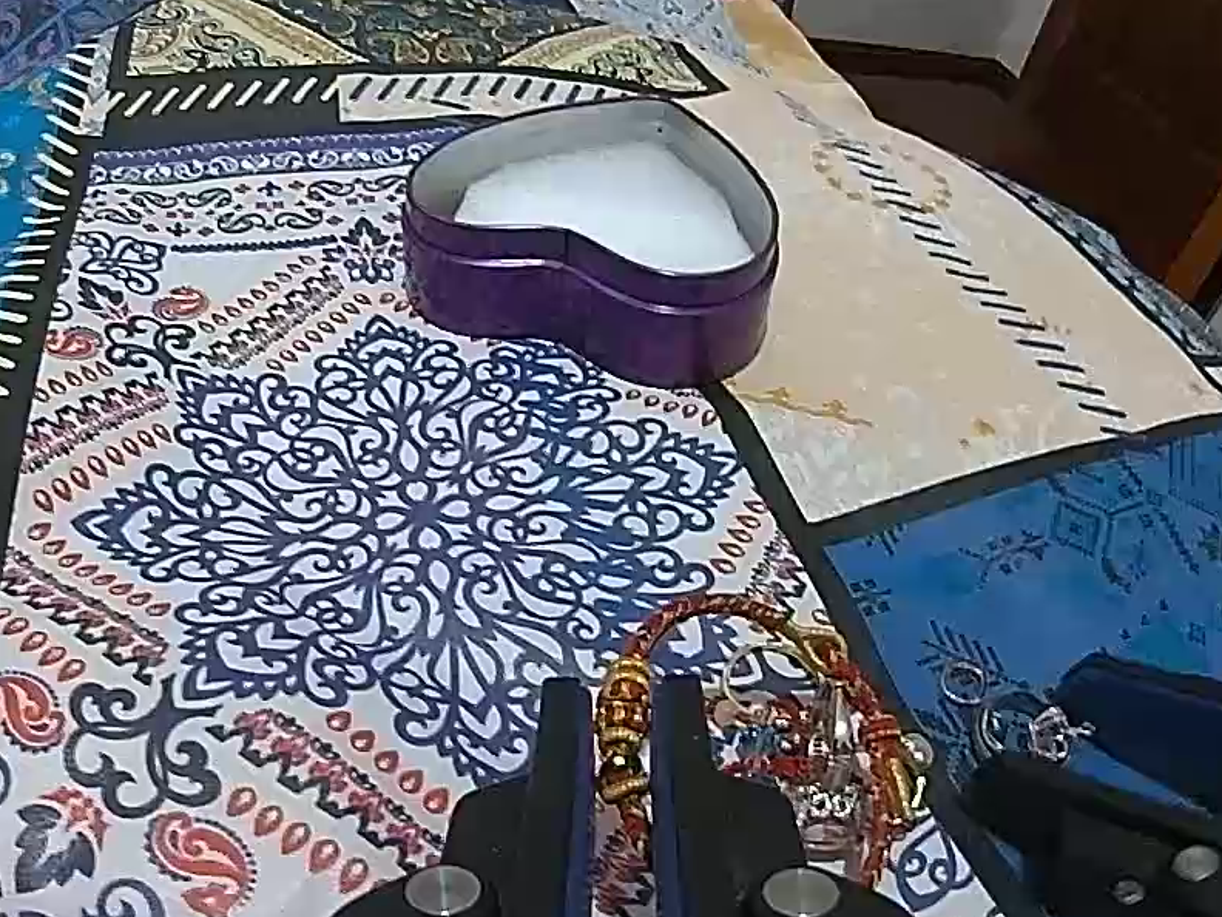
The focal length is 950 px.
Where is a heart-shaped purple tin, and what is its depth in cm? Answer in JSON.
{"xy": [654, 326], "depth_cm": 23.0}
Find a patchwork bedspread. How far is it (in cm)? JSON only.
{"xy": [54, 570], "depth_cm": 15.5}
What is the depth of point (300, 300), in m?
0.248
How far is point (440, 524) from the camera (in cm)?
20.0
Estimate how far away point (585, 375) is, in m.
0.242
